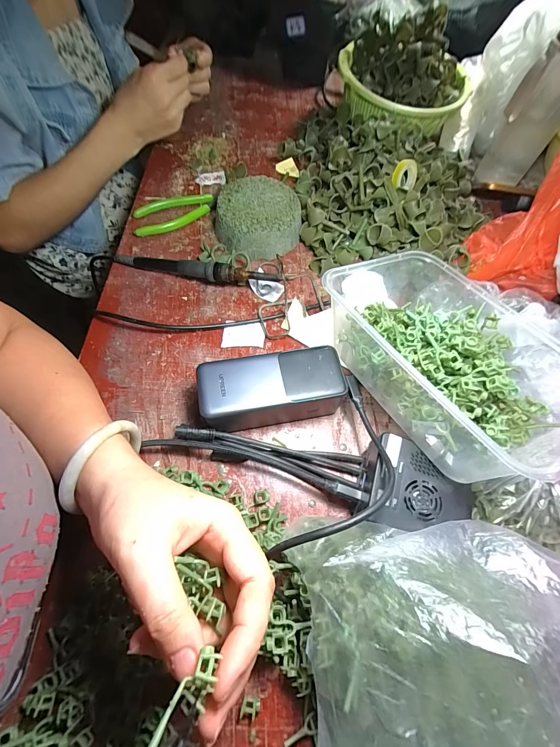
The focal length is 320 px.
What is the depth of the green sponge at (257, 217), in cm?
40.5
